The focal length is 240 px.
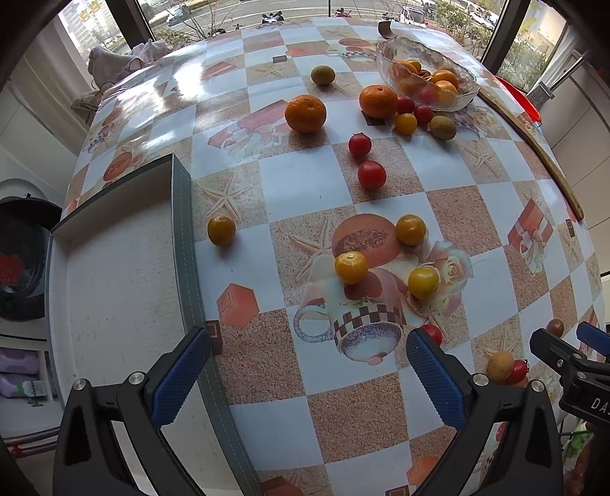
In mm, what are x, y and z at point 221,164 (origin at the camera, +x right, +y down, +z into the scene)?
(-77, -87, 190)

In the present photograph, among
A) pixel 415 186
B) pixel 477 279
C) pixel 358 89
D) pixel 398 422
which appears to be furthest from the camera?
pixel 358 89

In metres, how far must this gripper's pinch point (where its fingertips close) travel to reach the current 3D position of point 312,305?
0.027

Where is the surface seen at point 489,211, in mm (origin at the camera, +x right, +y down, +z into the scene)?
(171, -46, 169)

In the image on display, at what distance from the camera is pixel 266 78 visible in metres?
0.224

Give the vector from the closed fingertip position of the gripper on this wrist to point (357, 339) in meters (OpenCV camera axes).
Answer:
(0.034, 0.018, 0.020)

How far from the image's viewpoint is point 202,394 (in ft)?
0.362

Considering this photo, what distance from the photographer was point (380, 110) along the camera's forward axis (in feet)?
0.590

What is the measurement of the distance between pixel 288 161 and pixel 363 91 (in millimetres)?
106

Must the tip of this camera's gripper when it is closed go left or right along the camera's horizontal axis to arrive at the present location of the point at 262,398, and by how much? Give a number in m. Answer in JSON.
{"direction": "left", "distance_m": 0.031}

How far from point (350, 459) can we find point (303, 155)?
248 mm

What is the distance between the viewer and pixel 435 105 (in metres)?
0.179

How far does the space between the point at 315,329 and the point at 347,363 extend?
3.2cm

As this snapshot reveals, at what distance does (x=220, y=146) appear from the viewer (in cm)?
19.6

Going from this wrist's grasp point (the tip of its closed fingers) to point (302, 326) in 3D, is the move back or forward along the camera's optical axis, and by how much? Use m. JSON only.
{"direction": "forward", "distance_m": 0.023}

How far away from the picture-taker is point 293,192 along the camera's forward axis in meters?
0.179

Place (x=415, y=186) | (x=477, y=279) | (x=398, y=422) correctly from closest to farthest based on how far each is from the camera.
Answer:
1. (x=398, y=422)
2. (x=477, y=279)
3. (x=415, y=186)

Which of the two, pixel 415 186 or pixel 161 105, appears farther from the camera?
pixel 161 105

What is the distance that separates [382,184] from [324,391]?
0.509ft

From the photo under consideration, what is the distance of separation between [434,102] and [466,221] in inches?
5.05

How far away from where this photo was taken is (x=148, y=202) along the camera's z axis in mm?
182

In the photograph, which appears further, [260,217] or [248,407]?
[260,217]

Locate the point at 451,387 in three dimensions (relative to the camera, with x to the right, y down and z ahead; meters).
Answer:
(0.050, 0.044, 0.062)

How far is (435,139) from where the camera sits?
190mm

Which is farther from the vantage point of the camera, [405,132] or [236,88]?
[236,88]

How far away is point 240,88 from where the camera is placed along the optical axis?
22.0 centimetres

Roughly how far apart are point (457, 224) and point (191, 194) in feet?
0.757
